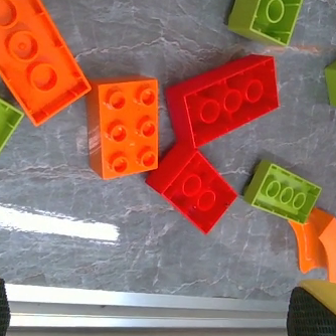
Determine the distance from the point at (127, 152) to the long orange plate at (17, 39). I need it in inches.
2.9 inches
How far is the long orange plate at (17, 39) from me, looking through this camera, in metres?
0.163 metres
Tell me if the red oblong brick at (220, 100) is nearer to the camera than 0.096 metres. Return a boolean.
False
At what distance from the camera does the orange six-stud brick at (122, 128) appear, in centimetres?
18.9 centimetres
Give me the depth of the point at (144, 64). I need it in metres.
0.210 metres
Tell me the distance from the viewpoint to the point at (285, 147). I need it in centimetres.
29.0 centimetres
